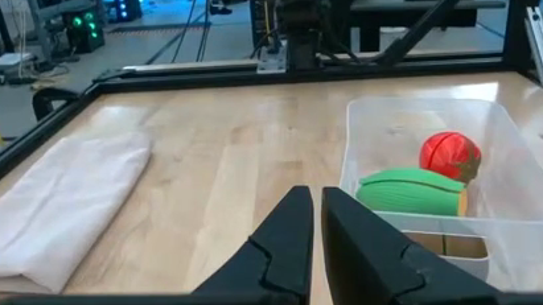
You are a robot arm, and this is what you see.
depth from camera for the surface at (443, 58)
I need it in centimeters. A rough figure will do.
I'd estimate 76 centimeters.
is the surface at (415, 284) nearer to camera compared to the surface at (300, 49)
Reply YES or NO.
YES
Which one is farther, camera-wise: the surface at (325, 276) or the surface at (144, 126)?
Farther: the surface at (144, 126)
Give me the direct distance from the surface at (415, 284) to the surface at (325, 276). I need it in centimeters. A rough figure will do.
Approximately 27 centimeters.
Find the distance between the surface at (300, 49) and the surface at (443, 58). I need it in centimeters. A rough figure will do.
I get 26 centimeters.
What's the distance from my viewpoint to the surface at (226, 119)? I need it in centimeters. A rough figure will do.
It's roughly 60 centimeters from the lens.
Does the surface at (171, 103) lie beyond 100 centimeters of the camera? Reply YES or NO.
NO
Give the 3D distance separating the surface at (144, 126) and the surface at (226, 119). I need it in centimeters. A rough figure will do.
They're about 12 centimeters apart.
